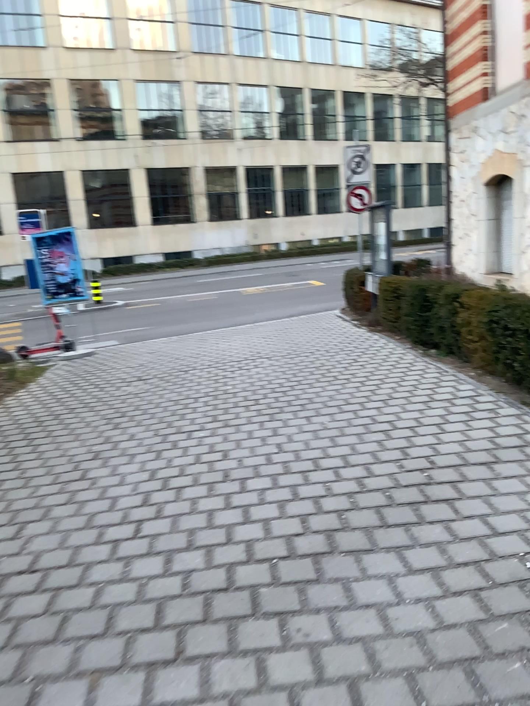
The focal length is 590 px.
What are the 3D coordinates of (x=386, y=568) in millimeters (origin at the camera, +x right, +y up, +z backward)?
(549, -999, -2633)

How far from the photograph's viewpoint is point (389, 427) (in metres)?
4.43

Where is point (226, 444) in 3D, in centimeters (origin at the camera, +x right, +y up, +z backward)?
(-28, -75, -444)

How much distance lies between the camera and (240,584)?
259cm

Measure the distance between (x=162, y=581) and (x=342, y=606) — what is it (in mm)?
821

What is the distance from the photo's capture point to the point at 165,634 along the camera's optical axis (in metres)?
2.30

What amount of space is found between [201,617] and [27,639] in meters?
0.70

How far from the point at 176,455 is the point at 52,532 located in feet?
3.91

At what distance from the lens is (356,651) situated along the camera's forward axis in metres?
2.12

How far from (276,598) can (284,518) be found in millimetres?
702

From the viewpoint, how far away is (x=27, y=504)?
3.68m

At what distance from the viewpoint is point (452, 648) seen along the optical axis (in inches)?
82.6

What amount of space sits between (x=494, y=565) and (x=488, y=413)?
7.04 feet

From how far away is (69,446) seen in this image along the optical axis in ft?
15.6

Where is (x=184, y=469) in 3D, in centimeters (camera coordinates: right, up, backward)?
(-54, -84, -401)

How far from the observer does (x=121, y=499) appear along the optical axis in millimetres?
3611

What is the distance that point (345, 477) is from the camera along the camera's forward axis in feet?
11.9
